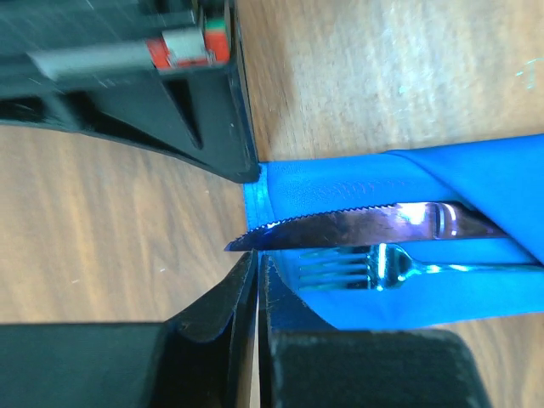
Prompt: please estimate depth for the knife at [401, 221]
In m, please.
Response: Its depth is about 0.156 metres.

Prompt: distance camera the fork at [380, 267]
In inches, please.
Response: Estimated at 6.4 inches.

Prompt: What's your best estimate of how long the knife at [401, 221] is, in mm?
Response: Probably 115 millimetres.

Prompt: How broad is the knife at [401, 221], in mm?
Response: 18 millimetres or so.

